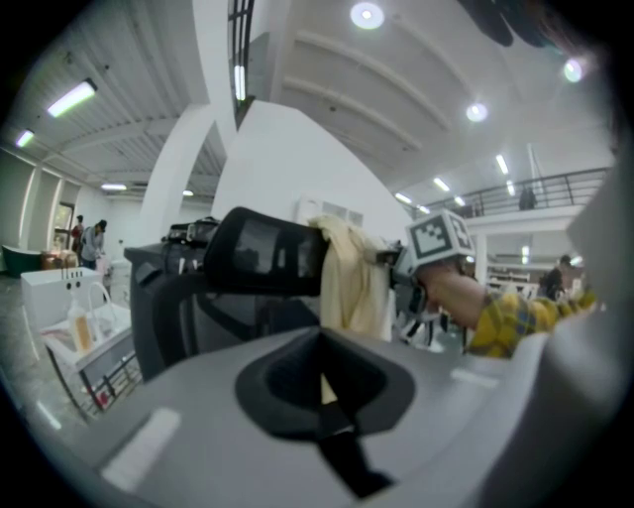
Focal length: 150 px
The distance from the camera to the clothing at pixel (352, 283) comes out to 298 millimetres.
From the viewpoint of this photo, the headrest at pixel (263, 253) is 280 millimetres away.
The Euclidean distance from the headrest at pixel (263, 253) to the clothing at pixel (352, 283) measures 188 millimetres.
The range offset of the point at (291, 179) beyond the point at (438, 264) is 1849 millimetres.
